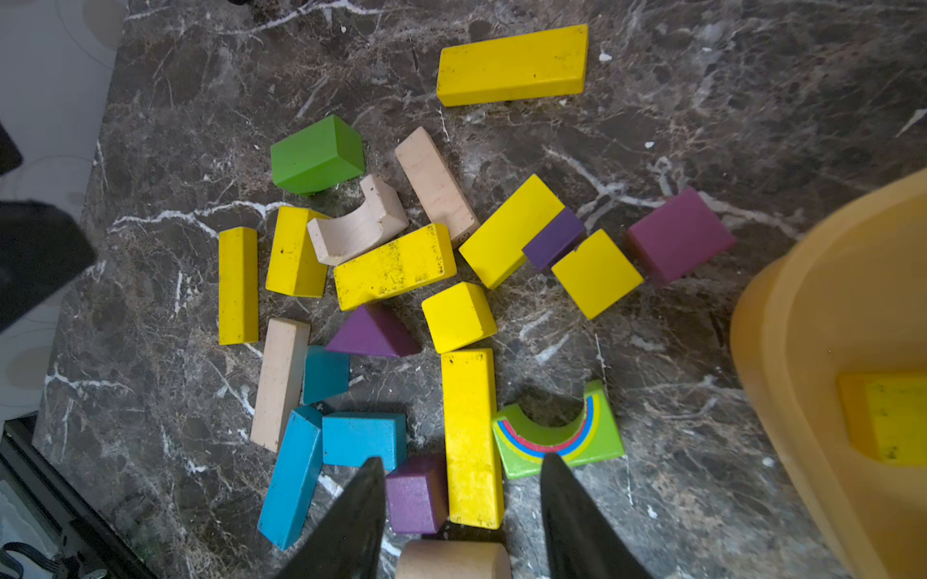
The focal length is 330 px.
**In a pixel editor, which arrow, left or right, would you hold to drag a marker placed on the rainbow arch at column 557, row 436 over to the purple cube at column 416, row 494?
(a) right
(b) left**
b

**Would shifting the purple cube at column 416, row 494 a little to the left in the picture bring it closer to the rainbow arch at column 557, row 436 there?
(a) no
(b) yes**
a

